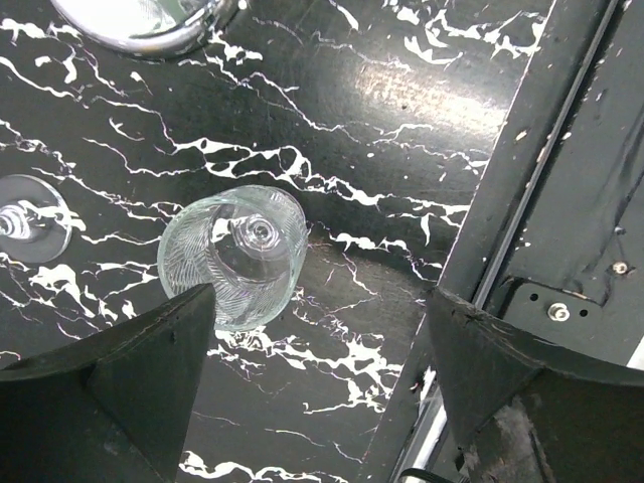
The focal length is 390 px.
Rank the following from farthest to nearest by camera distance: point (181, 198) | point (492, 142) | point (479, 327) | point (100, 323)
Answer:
point (100, 323)
point (181, 198)
point (492, 142)
point (479, 327)

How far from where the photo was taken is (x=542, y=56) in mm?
265

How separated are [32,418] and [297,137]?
24.9 cm

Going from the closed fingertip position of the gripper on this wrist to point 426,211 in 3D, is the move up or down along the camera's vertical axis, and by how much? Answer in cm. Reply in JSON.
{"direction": "up", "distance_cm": 4.4}

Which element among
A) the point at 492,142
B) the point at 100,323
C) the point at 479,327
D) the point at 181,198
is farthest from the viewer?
the point at 100,323

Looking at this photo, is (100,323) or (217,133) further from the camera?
(100,323)

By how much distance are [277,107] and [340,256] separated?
4.65 inches

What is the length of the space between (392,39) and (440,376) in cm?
22.6

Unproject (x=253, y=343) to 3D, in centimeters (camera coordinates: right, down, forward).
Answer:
(-5.8, 8.1, 32.2)

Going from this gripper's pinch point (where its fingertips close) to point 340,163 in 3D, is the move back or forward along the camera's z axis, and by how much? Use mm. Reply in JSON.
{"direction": "forward", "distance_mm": 136}

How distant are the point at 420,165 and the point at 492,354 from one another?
0.209 meters

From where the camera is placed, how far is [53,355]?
3.14 inches

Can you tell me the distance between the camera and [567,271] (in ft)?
0.955

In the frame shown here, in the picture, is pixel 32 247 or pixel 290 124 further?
pixel 32 247

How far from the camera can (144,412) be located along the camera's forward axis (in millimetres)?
92

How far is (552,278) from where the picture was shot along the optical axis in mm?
294

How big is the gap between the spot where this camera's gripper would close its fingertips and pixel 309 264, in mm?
155

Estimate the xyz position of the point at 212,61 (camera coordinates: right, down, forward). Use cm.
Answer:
(-7.7, -12.8, 27.2)

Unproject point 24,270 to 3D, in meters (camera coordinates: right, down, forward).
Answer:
(-0.244, 0.020, 0.317)

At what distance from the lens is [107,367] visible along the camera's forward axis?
7.5 centimetres

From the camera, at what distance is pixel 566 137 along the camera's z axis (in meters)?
0.273

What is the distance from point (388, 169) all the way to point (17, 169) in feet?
0.926

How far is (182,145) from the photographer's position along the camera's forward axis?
0.287m

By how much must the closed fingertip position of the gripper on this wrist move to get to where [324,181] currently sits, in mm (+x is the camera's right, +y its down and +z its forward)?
(3, -66, 139)

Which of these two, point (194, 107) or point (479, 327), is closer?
point (479, 327)

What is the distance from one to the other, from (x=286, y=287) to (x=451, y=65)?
192 millimetres

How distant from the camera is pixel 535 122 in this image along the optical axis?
10.91 inches
